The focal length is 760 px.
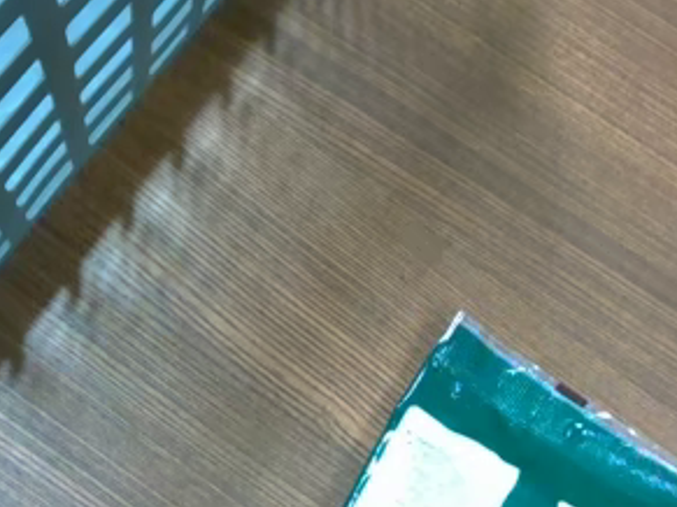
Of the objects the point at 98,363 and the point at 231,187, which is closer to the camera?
the point at 98,363

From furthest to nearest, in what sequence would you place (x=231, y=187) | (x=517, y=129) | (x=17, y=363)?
(x=517, y=129), (x=231, y=187), (x=17, y=363)

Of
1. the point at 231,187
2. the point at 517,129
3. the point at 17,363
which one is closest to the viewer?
the point at 17,363

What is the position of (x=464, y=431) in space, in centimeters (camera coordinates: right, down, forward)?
(5.2, 7.3, 31.7)

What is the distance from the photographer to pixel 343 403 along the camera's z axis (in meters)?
0.325

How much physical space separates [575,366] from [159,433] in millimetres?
183

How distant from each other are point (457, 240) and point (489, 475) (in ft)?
0.337

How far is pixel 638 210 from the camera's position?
1.201 ft

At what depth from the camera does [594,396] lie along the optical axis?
0.341 meters

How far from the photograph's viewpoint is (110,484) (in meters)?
0.306

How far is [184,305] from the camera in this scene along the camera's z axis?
0.325 meters

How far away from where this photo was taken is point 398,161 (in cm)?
35.5

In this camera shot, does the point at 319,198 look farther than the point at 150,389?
Yes

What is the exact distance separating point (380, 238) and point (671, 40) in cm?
19.6

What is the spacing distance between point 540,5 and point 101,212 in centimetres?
24.4

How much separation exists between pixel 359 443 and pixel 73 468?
115 millimetres

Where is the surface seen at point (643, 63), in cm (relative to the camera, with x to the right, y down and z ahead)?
(15.8, -9.9, 38.6)

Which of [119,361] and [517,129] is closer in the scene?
[119,361]

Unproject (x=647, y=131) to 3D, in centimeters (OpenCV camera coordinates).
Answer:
(15.6, -6.2, 37.7)

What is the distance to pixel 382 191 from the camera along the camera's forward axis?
0.350 meters

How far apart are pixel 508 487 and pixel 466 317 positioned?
72mm

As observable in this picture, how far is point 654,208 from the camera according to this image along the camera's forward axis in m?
0.368

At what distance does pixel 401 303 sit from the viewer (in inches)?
13.33
